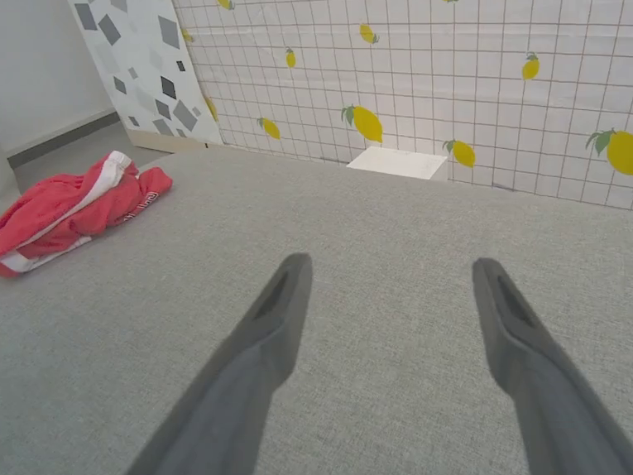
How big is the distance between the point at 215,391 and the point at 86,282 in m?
0.382

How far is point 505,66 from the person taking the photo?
0.754 metres

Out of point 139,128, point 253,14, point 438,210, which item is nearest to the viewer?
point 438,210

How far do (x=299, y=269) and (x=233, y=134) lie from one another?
52.16 inches

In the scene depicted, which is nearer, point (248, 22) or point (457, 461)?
point (457, 461)

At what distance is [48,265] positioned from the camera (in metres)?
0.447

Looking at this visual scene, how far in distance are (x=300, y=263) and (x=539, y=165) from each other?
0.881m

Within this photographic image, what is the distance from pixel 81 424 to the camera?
28.3cm

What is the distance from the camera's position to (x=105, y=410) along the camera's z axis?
28.7 centimetres

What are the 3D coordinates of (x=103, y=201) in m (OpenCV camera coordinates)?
(-0.215, -0.037, 0.453)

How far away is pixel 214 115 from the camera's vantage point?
1361 millimetres

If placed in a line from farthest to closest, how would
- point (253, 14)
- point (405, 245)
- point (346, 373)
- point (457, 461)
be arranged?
1. point (253, 14)
2. point (405, 245)
3. point (346, 373)
4. point (457, 461)

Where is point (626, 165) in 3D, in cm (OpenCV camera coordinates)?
(60.9, -14.2, 71.6)

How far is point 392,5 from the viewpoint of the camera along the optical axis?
0.821 meters

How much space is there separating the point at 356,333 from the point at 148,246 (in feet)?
0.809

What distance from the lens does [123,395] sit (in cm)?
29.2

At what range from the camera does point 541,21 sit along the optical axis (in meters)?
0.676

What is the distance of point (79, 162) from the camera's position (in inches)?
69.75

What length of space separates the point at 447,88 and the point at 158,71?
0.981m

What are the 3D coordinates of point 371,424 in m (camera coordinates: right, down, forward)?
(0.032, 0.106, 0.230)

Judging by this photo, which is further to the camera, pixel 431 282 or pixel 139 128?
pixel 139 128

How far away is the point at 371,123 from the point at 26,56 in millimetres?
1585

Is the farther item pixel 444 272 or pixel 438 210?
pixel 438 210
